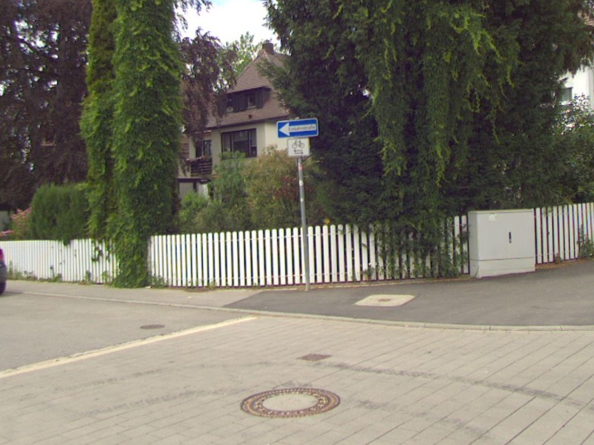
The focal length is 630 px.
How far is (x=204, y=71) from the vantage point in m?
31.0

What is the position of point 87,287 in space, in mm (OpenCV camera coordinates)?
(-4634, 1366, 14029)

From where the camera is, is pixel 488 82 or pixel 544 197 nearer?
pixel 488 82

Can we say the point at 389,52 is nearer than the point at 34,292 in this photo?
Yes

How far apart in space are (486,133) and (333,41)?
3230 mm

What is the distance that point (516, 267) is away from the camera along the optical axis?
1121cm

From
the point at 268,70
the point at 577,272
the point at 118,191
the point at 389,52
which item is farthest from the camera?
the point at 118,191

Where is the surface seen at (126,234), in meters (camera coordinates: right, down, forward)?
(-3.70, 0.23, 13.71)

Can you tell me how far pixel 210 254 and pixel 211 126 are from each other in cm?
2601

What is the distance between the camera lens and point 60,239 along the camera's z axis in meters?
15.7

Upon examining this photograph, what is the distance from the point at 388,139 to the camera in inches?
403

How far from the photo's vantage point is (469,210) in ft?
37.6

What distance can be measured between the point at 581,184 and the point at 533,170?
1466 millimetres

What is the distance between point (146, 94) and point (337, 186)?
455 cm

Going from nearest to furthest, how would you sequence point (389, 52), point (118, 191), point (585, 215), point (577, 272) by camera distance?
1. point (389, 52)
2. point (577, 272)
3. point (585, 215)
4. point (118, 191)

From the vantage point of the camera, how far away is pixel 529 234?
1125cm

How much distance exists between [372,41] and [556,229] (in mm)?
5200

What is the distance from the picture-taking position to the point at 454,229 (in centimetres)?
1141

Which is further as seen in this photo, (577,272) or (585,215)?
(585,215)

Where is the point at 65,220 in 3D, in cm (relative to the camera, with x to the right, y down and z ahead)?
(-569, -5, 1548)

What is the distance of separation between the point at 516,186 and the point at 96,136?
29.1 feet

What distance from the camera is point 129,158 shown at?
13123mm

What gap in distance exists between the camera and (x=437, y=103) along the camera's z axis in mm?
10089
